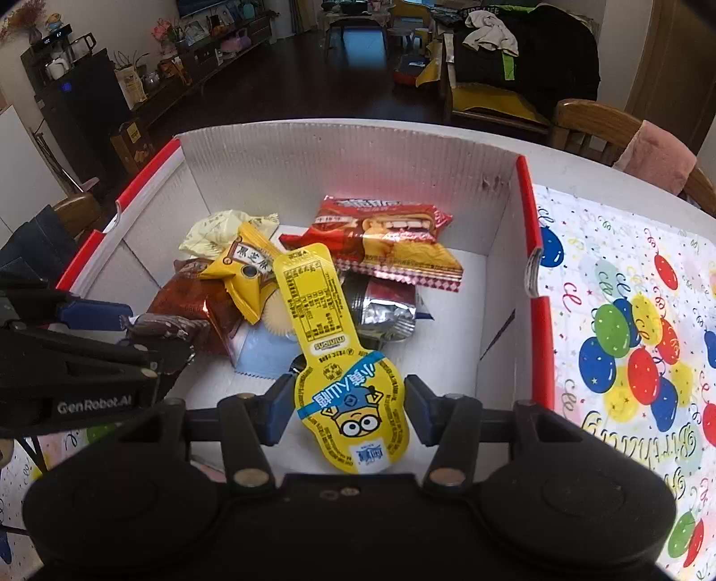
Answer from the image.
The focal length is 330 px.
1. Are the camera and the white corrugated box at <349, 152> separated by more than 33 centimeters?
No
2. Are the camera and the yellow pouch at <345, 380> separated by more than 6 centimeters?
Yes
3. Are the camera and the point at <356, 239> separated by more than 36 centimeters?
No
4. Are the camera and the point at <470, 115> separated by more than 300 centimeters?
No
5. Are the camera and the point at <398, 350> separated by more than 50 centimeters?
No
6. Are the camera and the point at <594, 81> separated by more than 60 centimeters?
Yes
